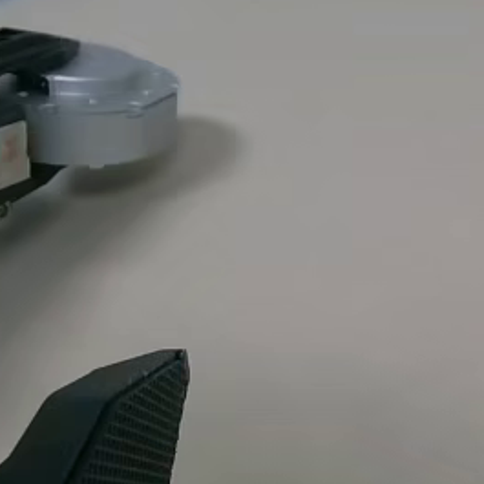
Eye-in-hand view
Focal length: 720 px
The round silver-grey motor assembly appears at a camera distance of 28.3 centimetres.
The round silver-grey motor assembly is approximately 6.0 centimetres in width.
